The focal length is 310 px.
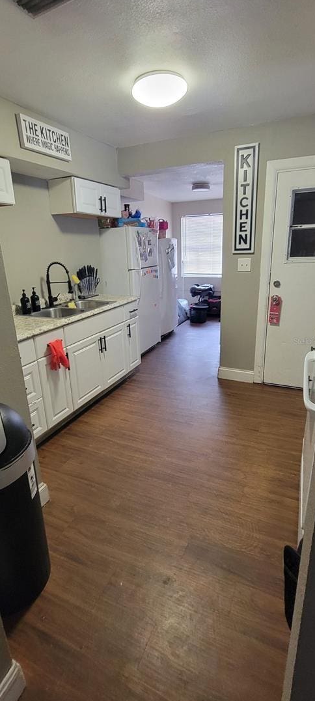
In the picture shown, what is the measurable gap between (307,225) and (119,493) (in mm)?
2652

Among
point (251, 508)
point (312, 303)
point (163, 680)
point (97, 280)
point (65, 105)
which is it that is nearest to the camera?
point (163, 680)

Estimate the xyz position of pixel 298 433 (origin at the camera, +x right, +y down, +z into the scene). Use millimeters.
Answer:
(1083, 632, 2456)

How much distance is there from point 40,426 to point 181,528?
1176 mm

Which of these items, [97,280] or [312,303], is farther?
[97,280]

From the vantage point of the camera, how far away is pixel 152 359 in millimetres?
4091

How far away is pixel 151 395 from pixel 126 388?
1.07ft

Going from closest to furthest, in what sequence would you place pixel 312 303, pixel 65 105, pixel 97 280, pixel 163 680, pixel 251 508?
1. pixel 163 680
2. pixel 251 508
3. pixel 65 105
4. pixel 312 303
5. pixel 97 280

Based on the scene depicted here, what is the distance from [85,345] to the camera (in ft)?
8.55

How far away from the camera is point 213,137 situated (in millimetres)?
2858

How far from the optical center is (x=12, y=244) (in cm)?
260

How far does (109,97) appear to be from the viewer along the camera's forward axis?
2128 mm

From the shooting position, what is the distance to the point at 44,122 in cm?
239

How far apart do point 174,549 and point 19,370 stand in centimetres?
113

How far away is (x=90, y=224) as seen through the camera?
3.54 m

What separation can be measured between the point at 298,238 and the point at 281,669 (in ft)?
9.36

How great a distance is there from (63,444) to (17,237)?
176 cm

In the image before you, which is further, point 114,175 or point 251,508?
point 114,175

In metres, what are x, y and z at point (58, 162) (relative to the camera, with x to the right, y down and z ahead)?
(-0.82, -1.57, 2.56)

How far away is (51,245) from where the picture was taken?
3.01 meters

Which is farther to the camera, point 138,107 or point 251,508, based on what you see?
point 138,107

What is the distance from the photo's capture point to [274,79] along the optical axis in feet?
6.48

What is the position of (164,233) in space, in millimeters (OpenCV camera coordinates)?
(112, -1940, 5170)
